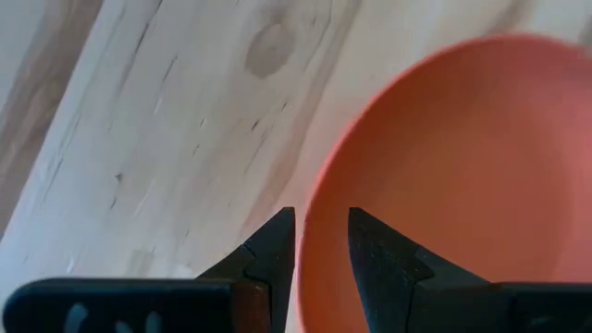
Given the gripper's current pointing direction, how far ahead of the fingertips is the orange plate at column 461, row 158? Roughly is fine.
6cm
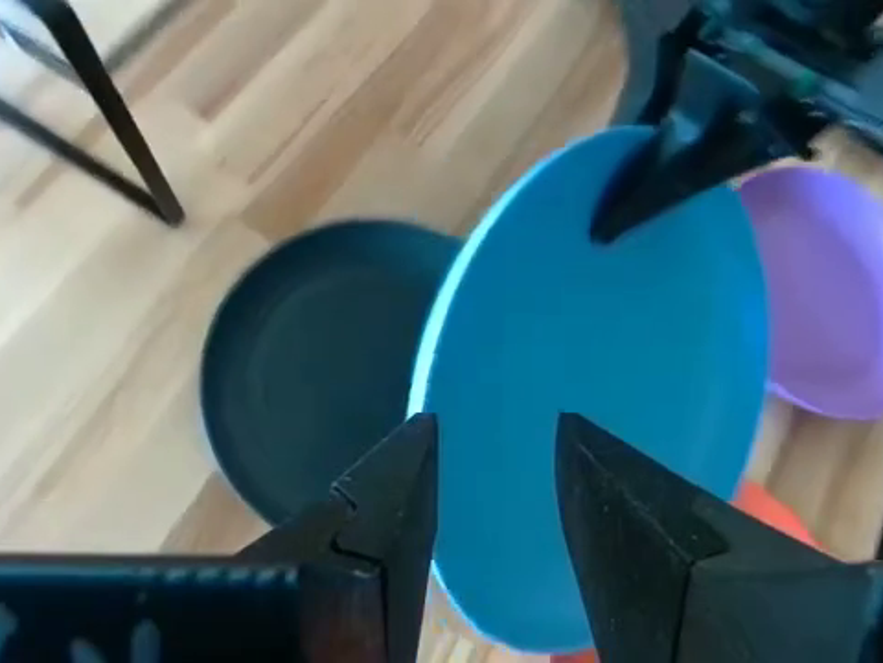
Given the gripper's current pointing direction, how far ahead of the fingertips is the light blue plate at column 604, row 332? Roughly is fine.
14cm
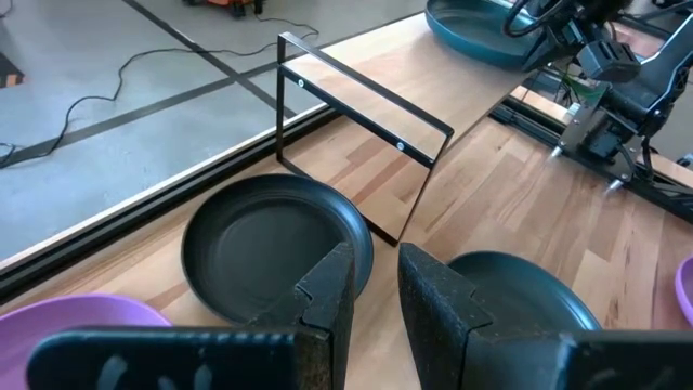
Given the gripper's current pointing direction, how far ahead of the fingertips is the purple plate at column 56, row 314? Roughly is fine.
14cm
